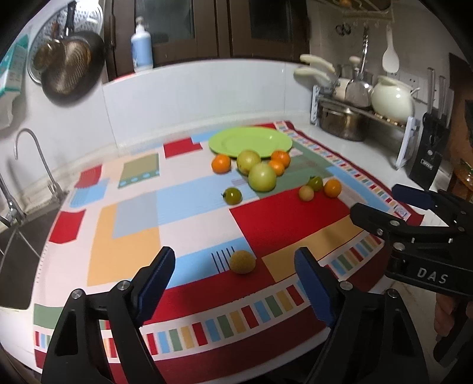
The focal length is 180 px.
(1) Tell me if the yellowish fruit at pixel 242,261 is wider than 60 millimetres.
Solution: no
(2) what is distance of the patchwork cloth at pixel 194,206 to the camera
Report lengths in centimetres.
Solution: 29.3 centimetres
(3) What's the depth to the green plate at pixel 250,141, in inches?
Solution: 19.2 inches
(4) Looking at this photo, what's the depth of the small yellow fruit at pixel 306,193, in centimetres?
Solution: 27.6 centimetres
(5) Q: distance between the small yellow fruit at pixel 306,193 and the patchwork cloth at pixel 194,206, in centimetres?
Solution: 18.2 centimetres
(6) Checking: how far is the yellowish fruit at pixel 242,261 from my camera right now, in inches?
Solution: 7.5 inches
